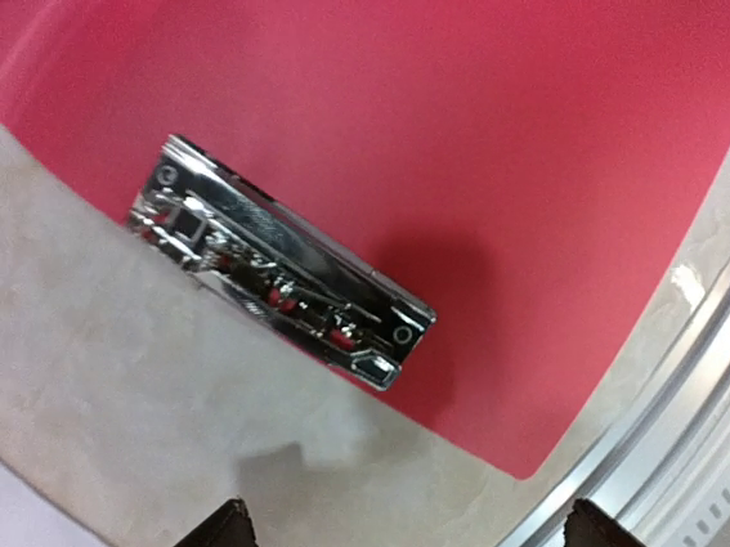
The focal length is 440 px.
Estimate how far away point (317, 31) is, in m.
0.119
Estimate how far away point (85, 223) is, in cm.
11.7
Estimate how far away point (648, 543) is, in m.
0.173
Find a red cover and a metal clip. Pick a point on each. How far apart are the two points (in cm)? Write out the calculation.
Red cover: at (516, 157), depth ≈ 13.6 cm
Metal clip: at (233, 238), depth ≈ 11.9 cm
Gap in the image plane ≈ 9.1 cm
Depth gap = 13.6 - 11.9 = 1.7 cm
Total distance = sqrt(gap in the image plane^2 + depth gap^2) = sqrt(9.1^2 + 1.7^2) = 9.3 cm
